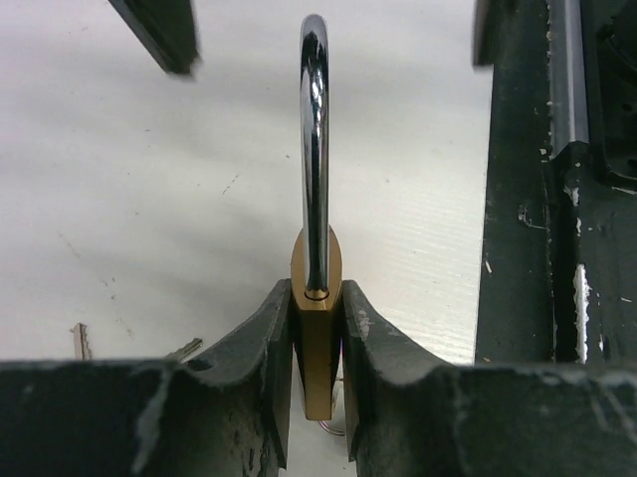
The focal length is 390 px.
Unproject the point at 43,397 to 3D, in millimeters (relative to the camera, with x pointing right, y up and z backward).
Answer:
(-24, -14, -33)

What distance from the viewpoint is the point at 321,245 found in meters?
0.103

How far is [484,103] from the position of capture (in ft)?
0.753

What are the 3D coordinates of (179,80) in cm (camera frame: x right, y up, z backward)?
(-8.5, 9.2, -22.6)

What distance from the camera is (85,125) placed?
0.210m

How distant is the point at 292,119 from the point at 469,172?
0.101m

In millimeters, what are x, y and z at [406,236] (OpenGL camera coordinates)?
(40, 1, -191)

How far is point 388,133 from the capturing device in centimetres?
21.7

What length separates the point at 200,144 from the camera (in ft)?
0.681

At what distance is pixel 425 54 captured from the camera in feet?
0.803

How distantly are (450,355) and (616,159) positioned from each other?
0.464ft

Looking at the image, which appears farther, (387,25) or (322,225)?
(387,25)

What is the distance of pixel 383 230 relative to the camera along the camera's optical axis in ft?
0.628

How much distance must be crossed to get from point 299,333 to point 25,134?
7.81 inches

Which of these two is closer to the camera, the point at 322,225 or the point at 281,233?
the point at 322,225

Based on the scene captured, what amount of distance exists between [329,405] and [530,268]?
0.139m

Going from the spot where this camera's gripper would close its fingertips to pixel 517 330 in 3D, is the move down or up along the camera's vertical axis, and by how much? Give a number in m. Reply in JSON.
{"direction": "down", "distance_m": 0.026}

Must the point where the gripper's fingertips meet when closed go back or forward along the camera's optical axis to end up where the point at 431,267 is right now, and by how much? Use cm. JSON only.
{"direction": "forward", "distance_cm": 3.5}

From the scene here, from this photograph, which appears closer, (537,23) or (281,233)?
(281,233)

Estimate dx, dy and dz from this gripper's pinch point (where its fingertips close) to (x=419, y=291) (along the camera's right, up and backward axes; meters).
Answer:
(0.046, -0.006, -0.030)

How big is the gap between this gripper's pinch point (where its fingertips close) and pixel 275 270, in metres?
0.037

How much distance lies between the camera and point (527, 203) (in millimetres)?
222

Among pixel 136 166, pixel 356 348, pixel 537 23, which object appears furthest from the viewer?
pixel 537 23

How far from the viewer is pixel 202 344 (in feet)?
0.541

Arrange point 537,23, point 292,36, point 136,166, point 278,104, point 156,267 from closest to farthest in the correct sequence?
1. point 156,267
2. point 136,166
3. point 278,104
4. point 292,36
5. point 537,23

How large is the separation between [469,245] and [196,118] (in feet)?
0.526

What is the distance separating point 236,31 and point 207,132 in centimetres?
8.2
